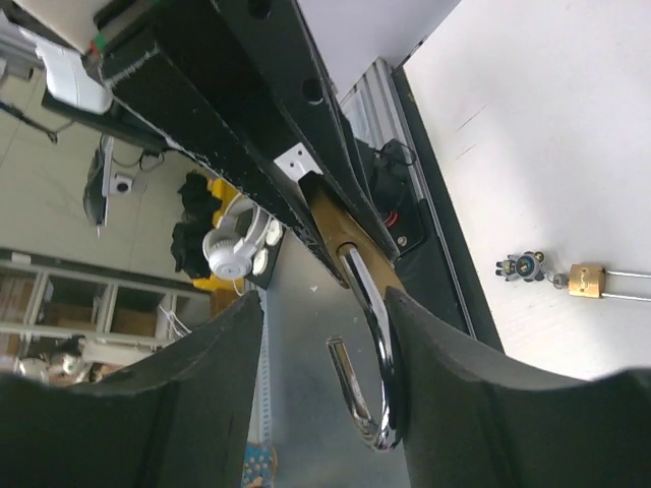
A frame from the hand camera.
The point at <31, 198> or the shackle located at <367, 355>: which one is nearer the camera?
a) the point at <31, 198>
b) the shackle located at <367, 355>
b) the shackle located at <367, 355>
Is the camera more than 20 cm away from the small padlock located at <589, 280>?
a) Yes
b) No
a) Yes
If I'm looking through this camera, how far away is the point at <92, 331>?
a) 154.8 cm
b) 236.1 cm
b) 236.1 cm
